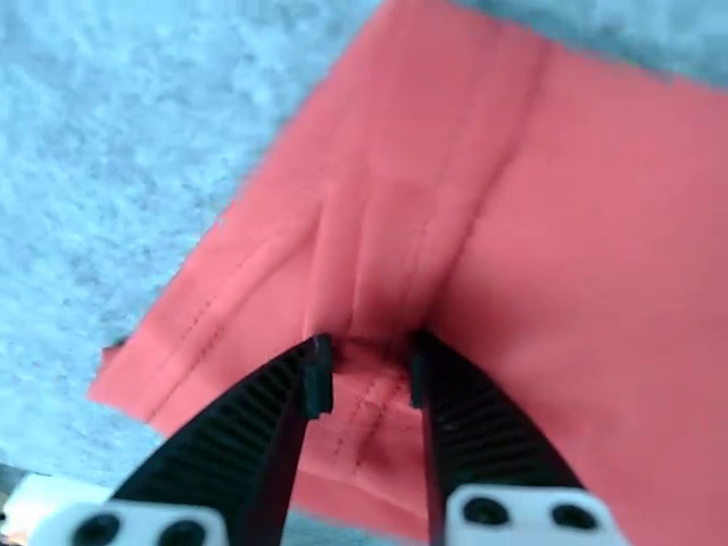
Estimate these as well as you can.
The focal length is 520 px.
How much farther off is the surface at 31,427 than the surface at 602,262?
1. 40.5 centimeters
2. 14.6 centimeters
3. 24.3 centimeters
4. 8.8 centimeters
4
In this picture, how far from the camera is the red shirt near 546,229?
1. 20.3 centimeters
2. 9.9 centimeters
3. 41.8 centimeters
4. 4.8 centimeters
2
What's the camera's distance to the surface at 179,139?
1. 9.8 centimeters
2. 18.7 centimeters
1
